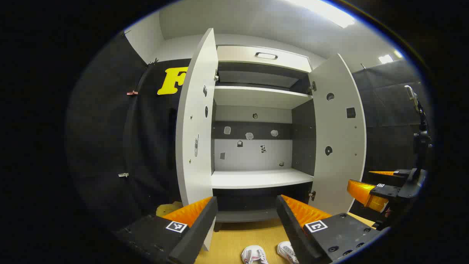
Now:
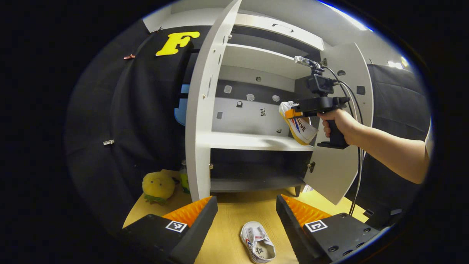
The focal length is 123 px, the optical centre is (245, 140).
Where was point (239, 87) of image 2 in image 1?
[238, 127]
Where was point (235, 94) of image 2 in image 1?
[234, 134]
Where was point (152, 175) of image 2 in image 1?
[164, 206]
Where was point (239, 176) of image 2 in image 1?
[243, 210]
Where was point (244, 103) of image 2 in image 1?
[244, 142]
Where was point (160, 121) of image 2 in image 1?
[169, 159]
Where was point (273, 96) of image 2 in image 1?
[271, 131]
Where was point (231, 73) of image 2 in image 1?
[228, 113]
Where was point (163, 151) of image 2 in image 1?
[174, 186]
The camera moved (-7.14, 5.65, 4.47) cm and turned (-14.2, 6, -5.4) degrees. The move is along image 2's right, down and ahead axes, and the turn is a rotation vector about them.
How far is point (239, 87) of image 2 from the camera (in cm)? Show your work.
In image 1: (238, 127)
Lens distortion: too large to triangulate
Estimated depth ~ 64.1 cm
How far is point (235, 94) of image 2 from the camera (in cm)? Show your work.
In image 1: (234, 134)
Lens distortion: too large to triangulate
Estimated depth ~ 64.7 cm
